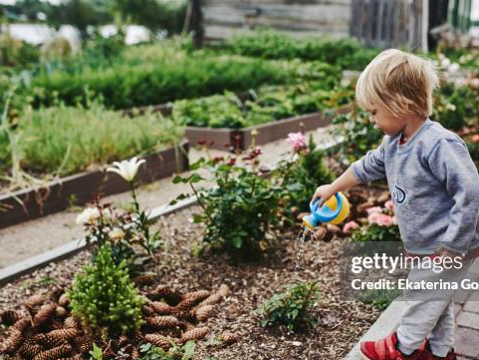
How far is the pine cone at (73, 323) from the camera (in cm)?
302.3
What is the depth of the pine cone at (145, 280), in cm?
350.4
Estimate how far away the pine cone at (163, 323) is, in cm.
303.3
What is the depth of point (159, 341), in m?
2.84
